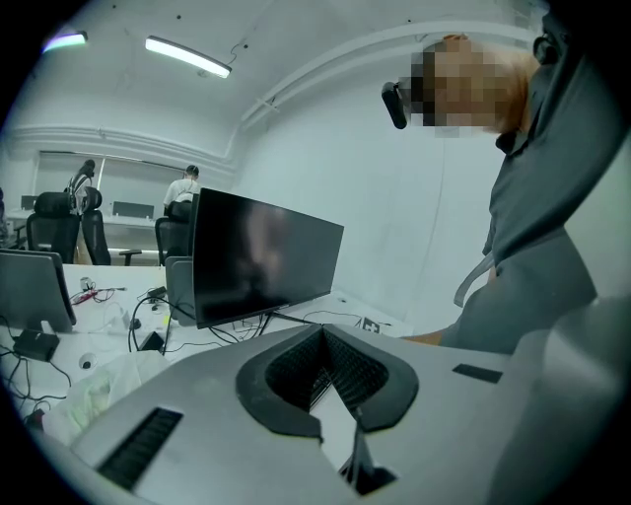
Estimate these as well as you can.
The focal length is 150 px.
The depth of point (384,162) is 3 ft.
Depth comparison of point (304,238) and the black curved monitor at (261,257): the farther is point (304,238).
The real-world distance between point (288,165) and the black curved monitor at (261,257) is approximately 5 ft.
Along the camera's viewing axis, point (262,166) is 6 ft out.
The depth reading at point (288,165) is 5 ft.
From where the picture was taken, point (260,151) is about 6 ft away.
